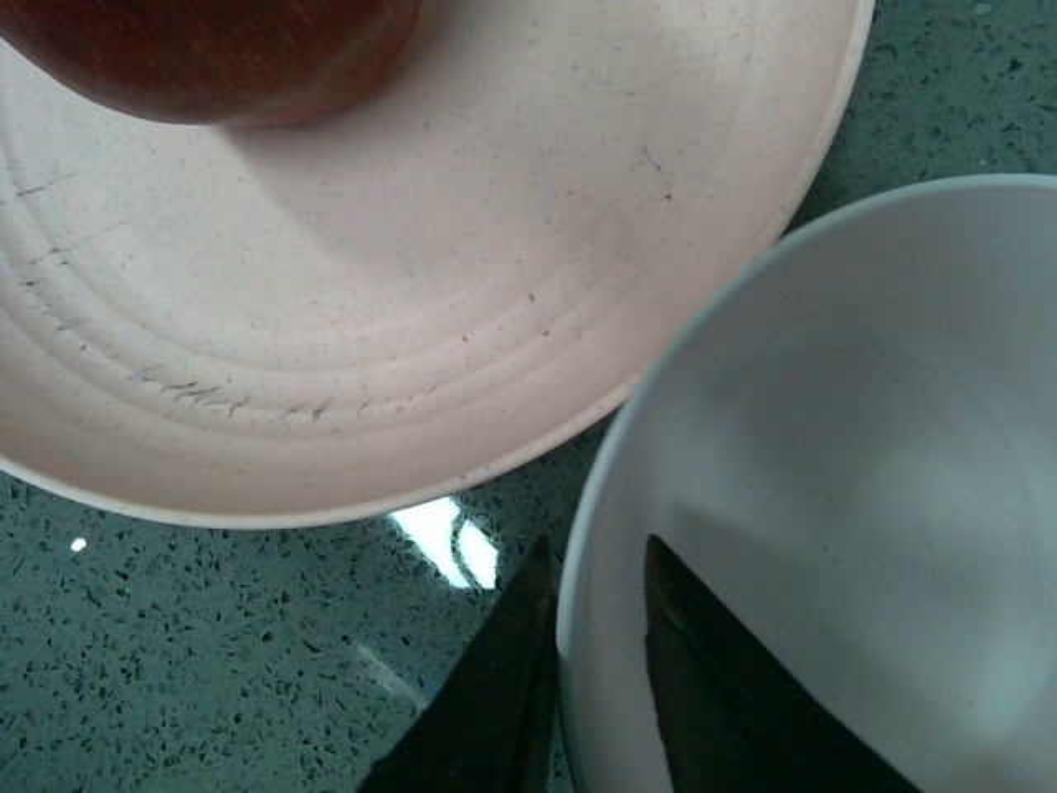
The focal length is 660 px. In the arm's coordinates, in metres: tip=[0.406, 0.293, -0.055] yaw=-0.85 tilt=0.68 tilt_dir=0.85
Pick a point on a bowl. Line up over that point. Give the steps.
Bowl: pixel (838, 445)
Going straight down, the gripper lands at: (581, 552)
Gap right in the image ≈ 0.051 m
Gap up in the image ≈ 0.020 m
Image right, in the arm's axes = (cos(yaw), sin(yaw)) = (cos(-0.85), sin(-0.85)) = (0.660, -0.751)
Image up, in the arm's axes = (-sin(yaw), cos(yaw)) = (0.751, 0.660)
Move = gap right × image right + gap up × image up = 0.051 × (0.660, -0.751) + 0.020 × (0.751, 0.660) = (0.049, -0.025) m
New position = tip + move = (0.406, 0.293) + (0.049, -0.025) = (0.455, 0.268) m
Distance to move = √(0.049² + (-0.025)²) = 0.055 m
Already lined up (within 0.02 m)? 0.055 ≥ 0.02, so no
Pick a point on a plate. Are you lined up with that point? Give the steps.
Plate: pixel (342, 318)
Going straight down, the gripper lands at: (581, 552)
Gap right in the image ≈ -0.054 m
Gap up in the image ≈ 0.048 m
Image right, in the arm's axes = (cos(yaw), sin(yaw)) = (cos(-0.85), sin(-0.85)) = (0.660, -0.751)
Image up, in the arm's axes = (-sin(yaw), cos(yaw)) = (0.751, 0.660)
Move = gap right × image right + gap up × image up = -0.054 × (0.660, -0.751) + 0.048 × (0.751, 0.660) = (0.000, 0.072) m
New position = tip + move = (0.406, 0.293) + (0.000, 0.072) = (0.406, 0.365) m
Distance to move = √(0.000² + 0.072²) = 0.072 m
Lined up (within 0.02 m)? 0.072 ≥ 0.02, so no
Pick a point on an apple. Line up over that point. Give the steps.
Apple: pixel (182, 61)
Going straight down, the gripper lands at: (581, 552)
Gap right in the image ≈ -0.059 m
Gap up in the image ≈ 0.071 m
Image right, in the arm's axes = (cos(yaw), sin(yaw)) = (cos(-0.85), sin(-0.85)) = (0.660, -0.751)
Image up, in the arm's axes = (-sin(yaw), cos(yaw)) = (0.751, 0.660)
Move = gap right × image right + gap up × image up = -0.059 × (0.660, -0.751) + 0.071 × (0.751, 0.660) = (0.014, 0.091) m
New position = tip + move = (0.406, 0.293) + (0.014, 0.091) = (0.420, 0.384) m
Distance to move = √(0.014² + 0.091²) = 0.092 m
Already lined up (within 0.02 m)? 0.092 ≥ 0.02, so no
